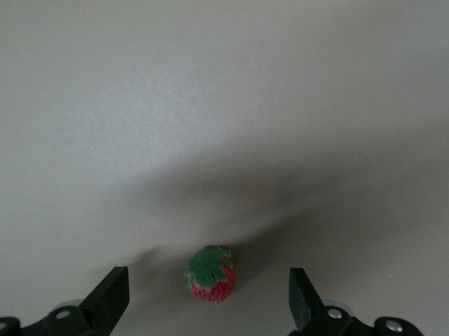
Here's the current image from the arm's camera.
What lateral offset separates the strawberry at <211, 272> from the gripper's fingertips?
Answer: Right: 0.1 cm
